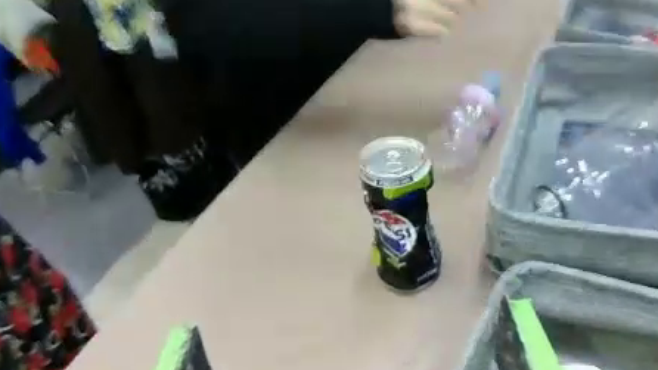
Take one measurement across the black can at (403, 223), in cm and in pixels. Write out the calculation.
Real span ~ 13.5 cm
Edges: (391, 138), (413, 291)
Span in the image = sqrt((413 - 391)**2 + (291 - 138)**2) = 155 px
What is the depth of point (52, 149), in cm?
228.4
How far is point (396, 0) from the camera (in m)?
0.583
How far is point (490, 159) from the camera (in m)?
0.581
